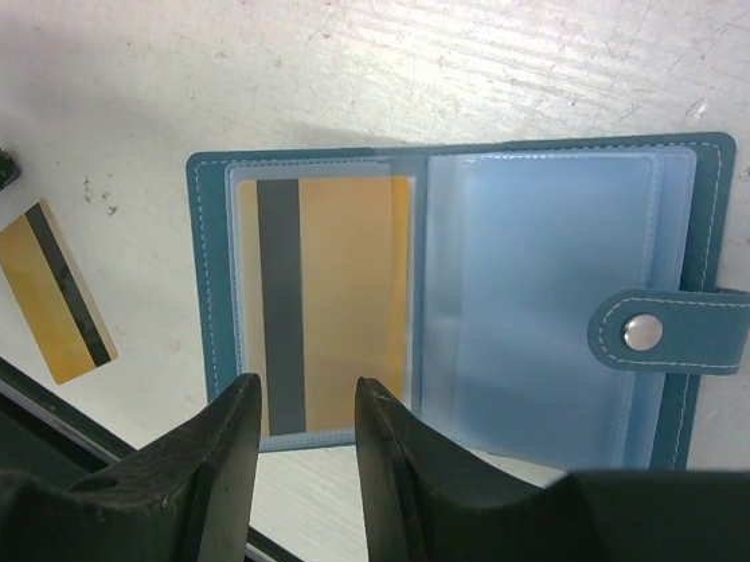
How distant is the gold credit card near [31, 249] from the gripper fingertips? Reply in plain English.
Looks like 19.3cm.
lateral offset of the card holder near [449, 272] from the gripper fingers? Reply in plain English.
4.5cm right to line up with the card holder near [449, 272].
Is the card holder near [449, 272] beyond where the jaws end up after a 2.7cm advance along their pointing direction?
Yes
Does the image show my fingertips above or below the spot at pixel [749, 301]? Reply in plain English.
The fingertips appear below the spot at pixel [749, 301] in the image.
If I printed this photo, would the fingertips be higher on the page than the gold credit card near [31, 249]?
No.
